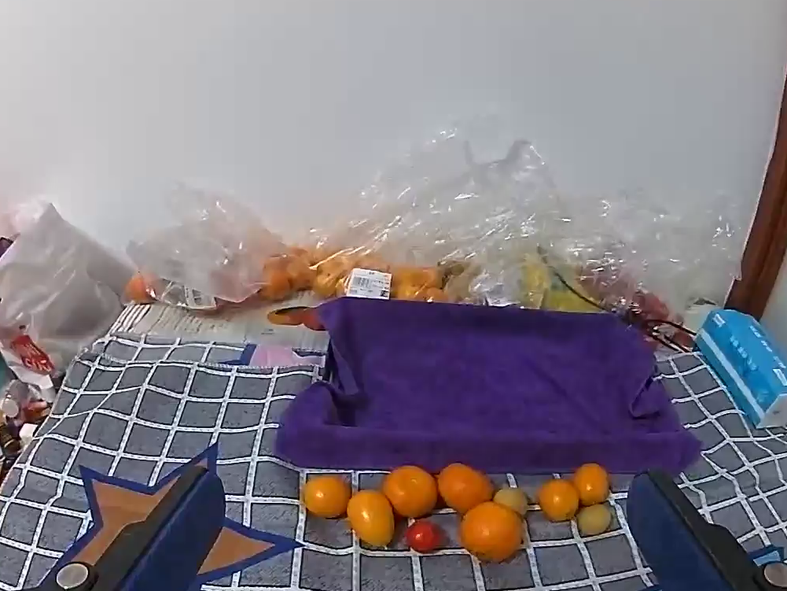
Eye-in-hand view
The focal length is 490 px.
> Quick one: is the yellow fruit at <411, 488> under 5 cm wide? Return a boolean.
true
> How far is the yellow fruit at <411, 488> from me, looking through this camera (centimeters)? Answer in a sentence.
The camera sees the yellow fruit at <411, 488> at a depth of 33.8 cm.
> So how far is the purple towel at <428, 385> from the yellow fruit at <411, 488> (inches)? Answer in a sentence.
A straight line from the purple towel at <428, 385> to the yellow fruit at <411, 488> would be 5.8 in long.
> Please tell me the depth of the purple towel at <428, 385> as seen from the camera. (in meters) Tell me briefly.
The depth of the purple towel at <428, 385> is 0.471 m.
